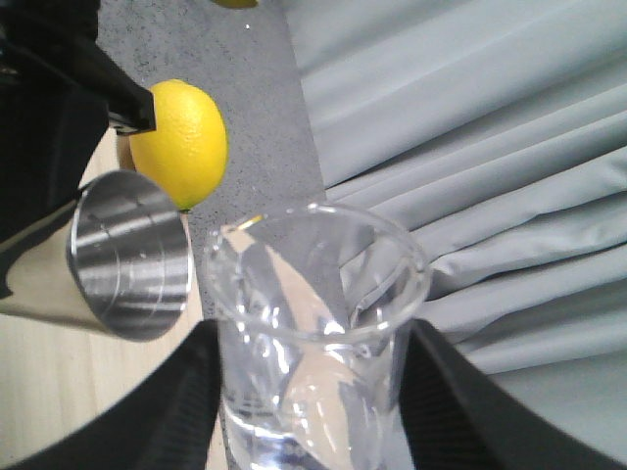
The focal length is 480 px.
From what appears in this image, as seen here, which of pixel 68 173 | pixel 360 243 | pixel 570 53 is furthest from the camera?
pixel 570 53

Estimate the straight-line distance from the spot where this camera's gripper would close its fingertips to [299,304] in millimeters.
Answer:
13

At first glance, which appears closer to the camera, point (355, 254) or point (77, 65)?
point (355, 254)

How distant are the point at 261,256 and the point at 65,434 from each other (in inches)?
7.26

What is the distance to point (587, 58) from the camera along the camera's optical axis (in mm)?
579

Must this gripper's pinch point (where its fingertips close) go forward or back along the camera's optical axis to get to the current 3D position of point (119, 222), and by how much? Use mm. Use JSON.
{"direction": "forward", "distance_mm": 21}

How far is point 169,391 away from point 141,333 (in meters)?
0.053

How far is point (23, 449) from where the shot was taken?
0.213 m

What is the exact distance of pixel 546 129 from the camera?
562mm

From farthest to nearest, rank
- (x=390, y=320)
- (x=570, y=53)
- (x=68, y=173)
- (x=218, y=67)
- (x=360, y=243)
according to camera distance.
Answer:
(x=570, y=53), (x=218, y=67), (x=68, y=173), (x=360, y=243), (x=390, y=320)

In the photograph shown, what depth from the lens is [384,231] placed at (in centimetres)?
11.4

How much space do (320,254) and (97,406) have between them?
197 millimetres

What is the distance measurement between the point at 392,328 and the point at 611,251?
51.1 centimetres

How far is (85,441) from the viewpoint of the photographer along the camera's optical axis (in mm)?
67

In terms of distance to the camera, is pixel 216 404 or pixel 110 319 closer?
pixel 216 404

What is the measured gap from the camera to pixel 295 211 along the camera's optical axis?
4.57 inches

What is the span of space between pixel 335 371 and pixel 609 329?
51.2 cm

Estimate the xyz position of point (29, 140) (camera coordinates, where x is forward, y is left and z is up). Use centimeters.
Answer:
(15.4, 9.1, 2.7)

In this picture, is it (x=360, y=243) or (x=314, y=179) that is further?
(x=314, y=179)

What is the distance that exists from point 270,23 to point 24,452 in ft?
2.112

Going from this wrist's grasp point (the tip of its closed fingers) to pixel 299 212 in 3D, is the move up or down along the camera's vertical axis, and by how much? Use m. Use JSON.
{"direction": "up", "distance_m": 0.035}

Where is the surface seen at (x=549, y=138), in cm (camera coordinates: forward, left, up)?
(55.9, -26.9, 9.9)

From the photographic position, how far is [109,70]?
0.180 metres

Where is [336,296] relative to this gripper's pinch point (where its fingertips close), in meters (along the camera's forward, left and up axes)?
(0.007, -0.004, 0.013)

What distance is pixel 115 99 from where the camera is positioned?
0.639 feet

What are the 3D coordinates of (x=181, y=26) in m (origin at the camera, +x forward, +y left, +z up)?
(0.488, 0.136, 0.199)

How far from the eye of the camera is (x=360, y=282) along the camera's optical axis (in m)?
0.121
